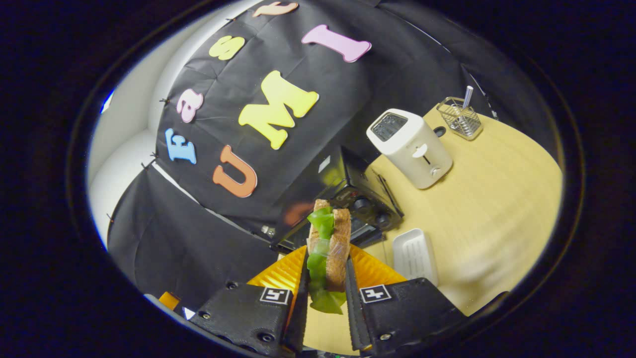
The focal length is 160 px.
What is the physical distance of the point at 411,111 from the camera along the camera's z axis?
0.495 metres

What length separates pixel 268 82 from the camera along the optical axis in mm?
550

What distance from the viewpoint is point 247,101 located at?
0.613 meters

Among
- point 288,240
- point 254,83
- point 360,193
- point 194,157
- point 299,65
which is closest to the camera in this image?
point 360,193

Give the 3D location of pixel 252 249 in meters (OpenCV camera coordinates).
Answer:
(-0.442, 0.493, 0.883)

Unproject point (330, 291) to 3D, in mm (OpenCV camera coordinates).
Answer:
(7, 91, 91)

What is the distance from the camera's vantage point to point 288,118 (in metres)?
0.634

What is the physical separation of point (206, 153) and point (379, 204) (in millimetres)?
996

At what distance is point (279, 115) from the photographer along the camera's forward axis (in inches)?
24.97

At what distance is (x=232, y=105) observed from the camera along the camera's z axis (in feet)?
2.068

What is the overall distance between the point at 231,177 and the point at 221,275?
0.920m

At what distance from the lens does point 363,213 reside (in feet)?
0.921

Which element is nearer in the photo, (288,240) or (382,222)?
(382,222)

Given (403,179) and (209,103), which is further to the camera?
(209,103)

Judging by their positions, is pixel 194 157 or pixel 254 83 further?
pixel 194 157

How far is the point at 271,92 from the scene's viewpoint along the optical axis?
577mm

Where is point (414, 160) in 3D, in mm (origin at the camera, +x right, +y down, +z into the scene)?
(191, -51, 278)

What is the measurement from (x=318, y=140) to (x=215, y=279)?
141.8cm

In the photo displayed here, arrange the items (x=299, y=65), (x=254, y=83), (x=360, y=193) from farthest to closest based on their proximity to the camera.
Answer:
(x=254, y=83) → (x=299, y=65) → (x=360, y=193)

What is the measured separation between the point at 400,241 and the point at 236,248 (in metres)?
1.003

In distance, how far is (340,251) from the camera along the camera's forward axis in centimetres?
10.8

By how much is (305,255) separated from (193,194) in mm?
1090

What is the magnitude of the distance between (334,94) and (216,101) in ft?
2.092
